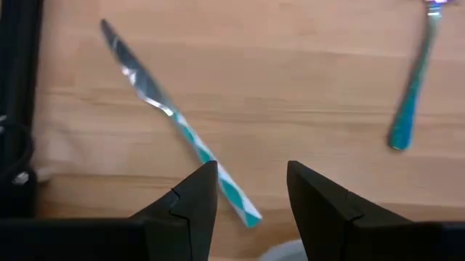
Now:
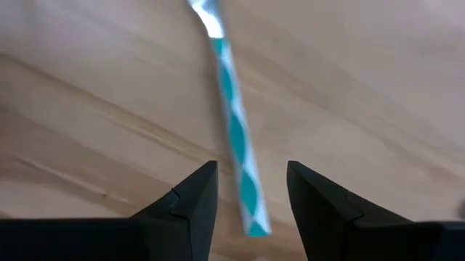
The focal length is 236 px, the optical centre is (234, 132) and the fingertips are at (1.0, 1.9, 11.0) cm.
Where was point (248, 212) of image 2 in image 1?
[238, 208]
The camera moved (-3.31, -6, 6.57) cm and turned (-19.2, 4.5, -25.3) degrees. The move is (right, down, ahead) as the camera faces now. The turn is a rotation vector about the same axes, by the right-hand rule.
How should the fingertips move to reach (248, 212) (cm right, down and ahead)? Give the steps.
In image 1: (238, 208)
Lens distortion: small
With the camera's turn undone = (238, 208) rotated by (19.2, -4.5, 25.3) degrees = (205, 120)
Shift in y = 120 - 212 = -92 px
Pixels from centre = 120 - 132 = -12 px
Depth = (focal length * move down - pixels from centre * move ahead) / shift = (236 * (-6) - (-12) * 6.57) / (-92) = (-1416 - (-78.84)) / (-92) = -1337.16 / (-92) = 14.5 cm
Right of the camera = (x - centre x) * depth / focal length = (248 - 234) * 14.5 / 236 = 0.9 cm
Down from the camera = (y - centre y) * depth / focal length = (212 - 132) * 14.5 / 236 = 4.9 cm
From the fingertips = (right, down, depth) - fingertips = (0.9, 4.9, 14.5) - (1.0, 1.9, 11.0) = (-0.1, 3.0, 3.5) cm
Between the fingers? no
